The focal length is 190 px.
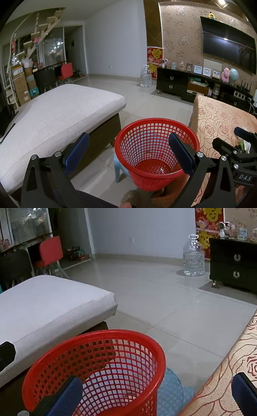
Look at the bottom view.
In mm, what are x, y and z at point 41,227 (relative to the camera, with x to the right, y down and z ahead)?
(-1694, -1591, 2972)

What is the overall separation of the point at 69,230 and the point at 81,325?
429.2 cm

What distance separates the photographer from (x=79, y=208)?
11.138 ft

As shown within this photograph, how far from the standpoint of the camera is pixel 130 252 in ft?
9.407

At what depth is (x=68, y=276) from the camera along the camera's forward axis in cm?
284.8

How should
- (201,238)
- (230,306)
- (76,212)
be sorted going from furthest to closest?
(76,212)
(201,238)
(230,306)

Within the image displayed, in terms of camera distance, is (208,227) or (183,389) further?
(208,227)

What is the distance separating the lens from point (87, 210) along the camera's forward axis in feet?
10.755

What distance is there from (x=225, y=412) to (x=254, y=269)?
4.249 ft

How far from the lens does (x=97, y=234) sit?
132.49 inches

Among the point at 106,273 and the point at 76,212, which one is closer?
the point at 106,273

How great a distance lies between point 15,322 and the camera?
0.529 m

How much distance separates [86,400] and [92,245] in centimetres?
370.7

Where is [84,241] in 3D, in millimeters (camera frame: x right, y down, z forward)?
(-989, -1532, 3758)

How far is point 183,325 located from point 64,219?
431.6 centimetres

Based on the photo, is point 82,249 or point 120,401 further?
point 82,249

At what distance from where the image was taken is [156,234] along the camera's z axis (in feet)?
7.560

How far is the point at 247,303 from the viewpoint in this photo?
116.9 cm

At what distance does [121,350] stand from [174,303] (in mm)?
1108

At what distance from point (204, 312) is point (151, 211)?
1673 mm

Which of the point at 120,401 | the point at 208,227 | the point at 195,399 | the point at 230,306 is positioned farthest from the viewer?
the point at 208,227

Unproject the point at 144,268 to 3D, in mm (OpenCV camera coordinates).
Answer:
(205, -572, 2352)

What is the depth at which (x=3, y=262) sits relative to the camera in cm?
190.5
